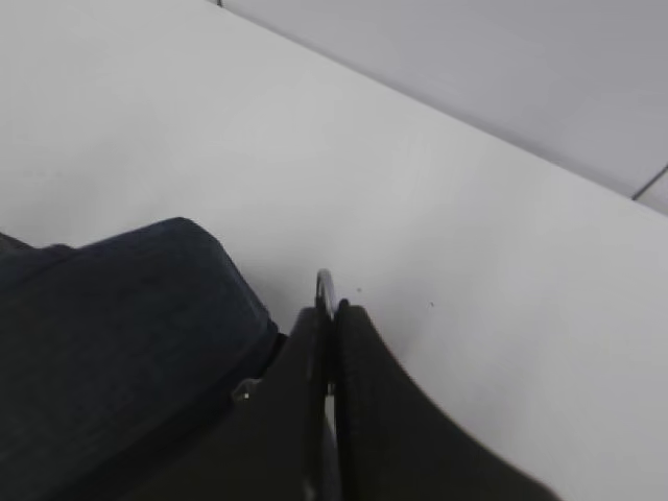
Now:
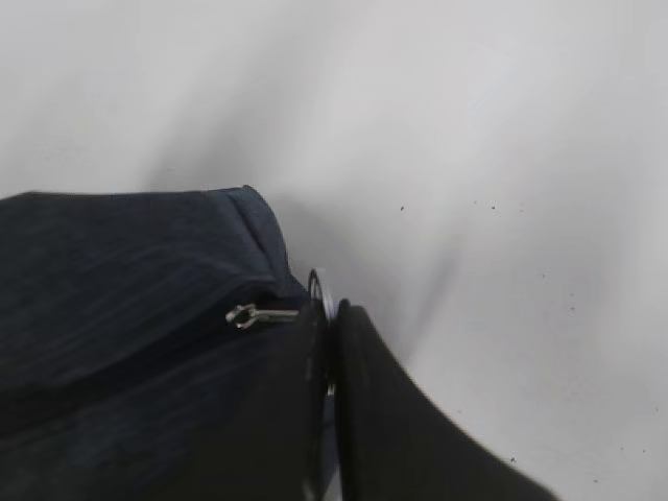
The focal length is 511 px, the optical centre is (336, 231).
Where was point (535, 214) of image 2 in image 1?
[459, 317]
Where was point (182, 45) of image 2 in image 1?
[172, 104]
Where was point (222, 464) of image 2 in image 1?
on the gripper
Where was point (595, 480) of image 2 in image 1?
out of view
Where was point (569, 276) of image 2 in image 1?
[479, 372]
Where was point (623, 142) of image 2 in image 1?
[528, 272]
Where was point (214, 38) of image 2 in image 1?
[204, 105]
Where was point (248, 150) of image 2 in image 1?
[222, 213]
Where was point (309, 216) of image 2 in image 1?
[270, 283]
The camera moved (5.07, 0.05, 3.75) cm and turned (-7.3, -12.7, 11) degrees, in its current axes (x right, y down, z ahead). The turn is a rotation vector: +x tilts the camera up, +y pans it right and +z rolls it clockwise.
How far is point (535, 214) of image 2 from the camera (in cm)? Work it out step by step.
Match in image 1: (459, 317)
Lens distortion: small
Without the rotation = (459, 317) rotated by (7.3, 12.7, -11) degrees = (594, 218)
Shift in x = 594 - 535 = 59 px
Pixels from centre = 594 - 336 = 258 px
Depth = (focal length * move right - pixels from centre * move ahead) / shift = (511 * 5.07 - 258 * 3.75) / 59 = (2590.77 - 967.5) / 59 = 1623.27 / 59 = 27.5 cm
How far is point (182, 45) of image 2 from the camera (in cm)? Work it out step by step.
Match in image 1: (172, 104)
Lens distortion: small
Without the rotation = (172, 104) rotated by (7.3, 12.7, -11) degrees = (260, 64)
Shift in x = 260 - 182 = 78 px
Pixels from centre = 260 - 336 = -76 px
Depth = (focal length * move right - pixels from centre * move ahead) / shift = (511 * 5.07 - (-76) * 3.75) / 78 = (2590.77 - (-285)) / 78 = 2875.77 / 78 = 36.9 cm
